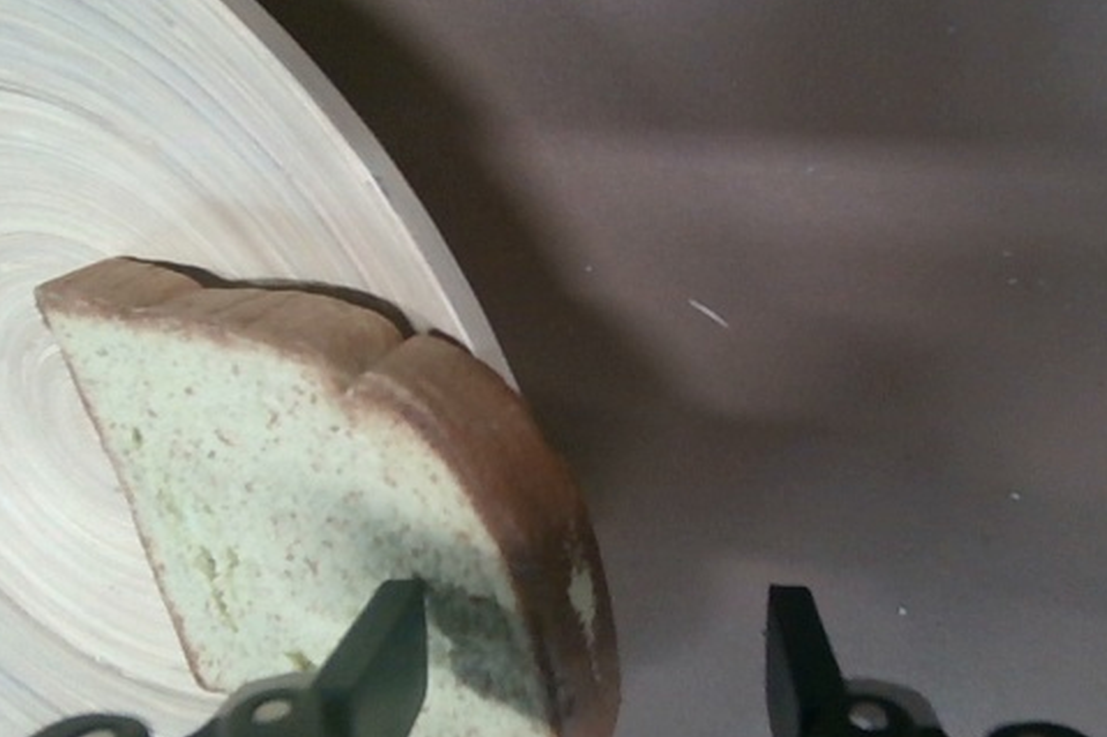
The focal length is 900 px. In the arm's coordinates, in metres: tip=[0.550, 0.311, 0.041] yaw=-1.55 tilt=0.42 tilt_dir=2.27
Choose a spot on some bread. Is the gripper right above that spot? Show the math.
Bread: at (308, 451)
Going straight down, the gripper lands at: (601, 629)
Gap right in the picture ≈ -0.055 m
Gap up in the picture ≈ 0.030 m
Picture right, in the arm's axes = (cos(yaw), sin(yaw)) = (cos(-1.55), sin(-1.55)) = (0.021, -1.000)
Picture up, in the arm's axes = (-sin(yaw), cos(yaw)) = (1.000, 0.021)
Move = gap right × picture right + gap up × picture up = -0.055 × (0.021, -1.000) + 0.030 × (1.000, 0.021) = (0.029, 0.056) m
Goal = tip + move = (0.550, 0.311) + (0.029, 0.056) = (0.579, 0.367) m
Distance to move = √(0.029² + 0.056²) = 0.063 m
Lined up (within 0.02 m)? 0.063 ≥ 0.02, so no
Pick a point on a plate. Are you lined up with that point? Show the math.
Plate: at (112, 105)
Going straight down, the gripper lands at: (601, 629)
Gap right in the picture ≈ -0.116 m
Gap up in the picture ≈ 0.087 m
Picture right, in the arm's axes = (cos(yaw), sin(yaw)) = (cos(-1.55), sin(-1.55)) = (0.021, -1.000)
Picture up, in the arm's axes = (-sin(yaw), cos(yaw)) = (1.000, 0.021)
Move = gap right × picture right + gap up × picture up = -0.116 × (0.021, -1.000) + 0.087 × (1.000, 0.021) = (0.085, 0.118) m
Goal = tip + move = (0.550, 0.311) + (0.085, 0.118) = (0.635, 0.429) m
Distance to move = √(0.085² + 0.118²) = 0.145 m
Lined up (within 0.02 m)? 0.145 ≥ 0.02, so no
